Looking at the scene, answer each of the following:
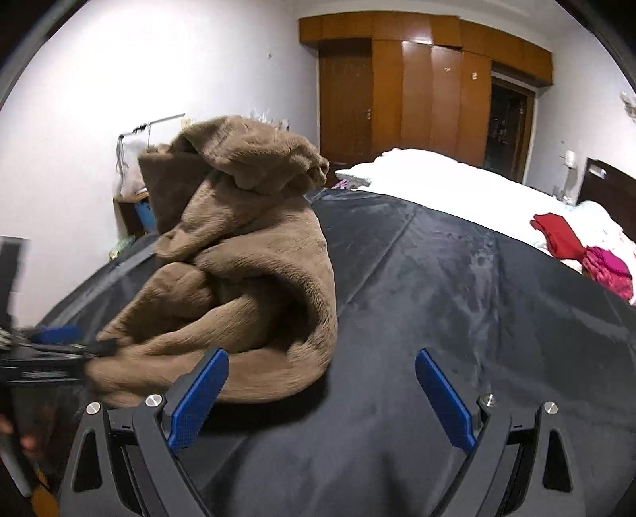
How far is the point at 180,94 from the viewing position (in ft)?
4.376

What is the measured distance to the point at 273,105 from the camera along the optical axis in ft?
7.978

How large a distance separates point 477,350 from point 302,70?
3.985m

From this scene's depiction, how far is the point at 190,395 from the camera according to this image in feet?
0.233

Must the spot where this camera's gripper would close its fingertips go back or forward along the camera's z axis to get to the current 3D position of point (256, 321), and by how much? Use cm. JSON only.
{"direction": "forward", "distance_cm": 5.6}

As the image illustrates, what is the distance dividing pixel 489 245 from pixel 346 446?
1.311 ft

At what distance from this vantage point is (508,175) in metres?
2.894

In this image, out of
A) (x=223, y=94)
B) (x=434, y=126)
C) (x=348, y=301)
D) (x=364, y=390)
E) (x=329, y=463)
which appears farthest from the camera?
(x=434, y=126)

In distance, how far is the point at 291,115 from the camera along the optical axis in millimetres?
2816

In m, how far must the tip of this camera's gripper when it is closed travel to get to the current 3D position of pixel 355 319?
0.123

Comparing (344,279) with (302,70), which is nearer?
(344,279)

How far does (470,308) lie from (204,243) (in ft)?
0.996

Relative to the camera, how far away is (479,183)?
113.7 cm

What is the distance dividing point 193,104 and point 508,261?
238.8cm

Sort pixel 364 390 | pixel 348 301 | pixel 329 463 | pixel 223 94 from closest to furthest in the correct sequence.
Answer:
pixel 329 463 → pixel 364 390 → pixel 348 301 → pixel 223 94

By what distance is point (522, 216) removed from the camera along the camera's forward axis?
86.5cm

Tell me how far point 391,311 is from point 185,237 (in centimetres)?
23.3

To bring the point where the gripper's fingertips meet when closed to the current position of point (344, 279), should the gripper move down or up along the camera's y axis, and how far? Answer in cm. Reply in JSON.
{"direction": "up", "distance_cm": 3.6}

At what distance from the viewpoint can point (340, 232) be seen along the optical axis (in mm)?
391

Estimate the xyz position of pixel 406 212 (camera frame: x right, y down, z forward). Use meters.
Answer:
(0.167, -0.131, 0.452)

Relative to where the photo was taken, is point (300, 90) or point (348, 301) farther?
point (300, 90)

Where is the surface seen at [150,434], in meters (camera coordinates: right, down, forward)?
(-0.051, 0.046, 0.047)

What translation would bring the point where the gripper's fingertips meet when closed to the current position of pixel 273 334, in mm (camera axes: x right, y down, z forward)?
(-43, 10, 72)

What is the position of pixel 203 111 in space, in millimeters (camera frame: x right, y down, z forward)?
(-1082, -1523, 1635)

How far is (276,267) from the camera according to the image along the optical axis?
0.599 feet

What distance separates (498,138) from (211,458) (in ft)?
16.022
